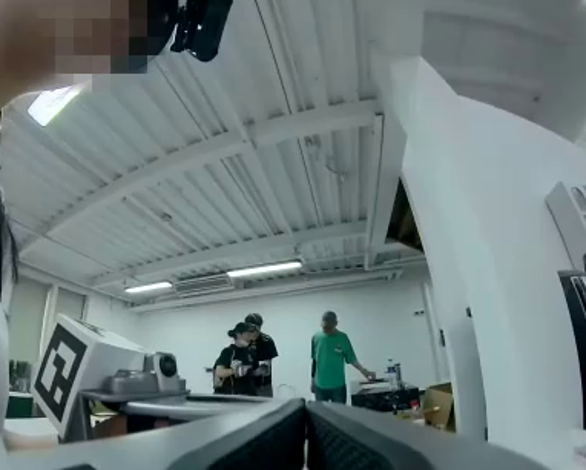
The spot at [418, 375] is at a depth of 2.93 m.
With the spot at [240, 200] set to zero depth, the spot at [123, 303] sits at 1.50 m.
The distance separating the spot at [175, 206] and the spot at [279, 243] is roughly 1.41 m.
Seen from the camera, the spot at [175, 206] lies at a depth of 2.66 m.
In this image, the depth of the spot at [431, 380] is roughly 2.83 m.
